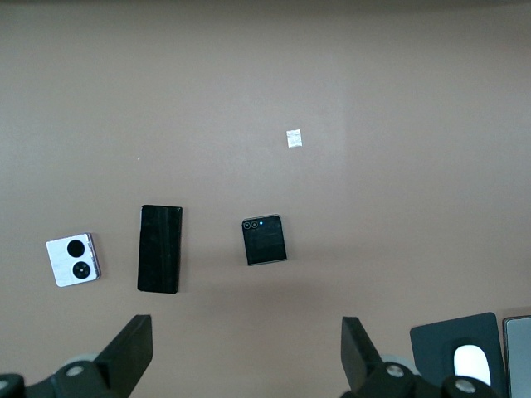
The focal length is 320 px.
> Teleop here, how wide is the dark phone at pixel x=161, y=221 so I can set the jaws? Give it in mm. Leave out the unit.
71
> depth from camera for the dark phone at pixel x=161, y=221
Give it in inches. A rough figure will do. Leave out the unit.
22
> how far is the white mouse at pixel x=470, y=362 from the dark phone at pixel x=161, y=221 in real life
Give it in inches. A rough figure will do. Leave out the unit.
24
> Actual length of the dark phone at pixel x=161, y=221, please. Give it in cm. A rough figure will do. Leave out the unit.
16
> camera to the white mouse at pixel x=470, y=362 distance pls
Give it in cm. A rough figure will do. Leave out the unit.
58
